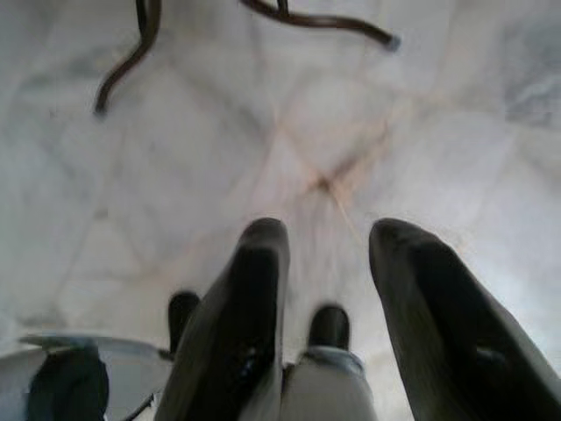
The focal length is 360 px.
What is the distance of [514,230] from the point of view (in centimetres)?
60.2

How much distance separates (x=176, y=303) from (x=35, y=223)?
0.42 meters

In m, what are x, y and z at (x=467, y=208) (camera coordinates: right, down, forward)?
(0.331, -0.003, 0.620)

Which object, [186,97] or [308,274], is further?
[186,97]

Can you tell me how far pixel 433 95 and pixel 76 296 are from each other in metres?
0.82

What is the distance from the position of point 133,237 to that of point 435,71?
0.69 m

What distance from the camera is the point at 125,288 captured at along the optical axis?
708 mm

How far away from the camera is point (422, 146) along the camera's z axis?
25.62 inches

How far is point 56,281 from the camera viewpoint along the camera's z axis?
0.75m

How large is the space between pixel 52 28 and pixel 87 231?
21.63 inches

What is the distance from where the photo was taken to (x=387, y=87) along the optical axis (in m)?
0.68

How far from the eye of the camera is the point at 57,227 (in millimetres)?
794

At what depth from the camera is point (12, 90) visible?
0.89m

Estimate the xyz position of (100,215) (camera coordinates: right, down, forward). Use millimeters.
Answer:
(-395, 12, 770)

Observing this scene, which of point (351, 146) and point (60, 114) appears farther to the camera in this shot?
point (60, 114)

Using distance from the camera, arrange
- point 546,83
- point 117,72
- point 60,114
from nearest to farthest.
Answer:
point 546,83, point 117,72, point 60,114

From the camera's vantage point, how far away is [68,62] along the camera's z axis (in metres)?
0.87

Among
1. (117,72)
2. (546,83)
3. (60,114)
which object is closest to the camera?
(546,83)

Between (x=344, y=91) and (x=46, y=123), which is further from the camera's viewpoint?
(x=46, y=123)

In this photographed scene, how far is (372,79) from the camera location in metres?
0.69

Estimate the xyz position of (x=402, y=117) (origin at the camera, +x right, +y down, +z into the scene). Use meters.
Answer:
(0.232, -0.176, 0.666)

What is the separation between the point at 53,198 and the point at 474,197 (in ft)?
2.94

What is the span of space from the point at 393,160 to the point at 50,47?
88.6cm
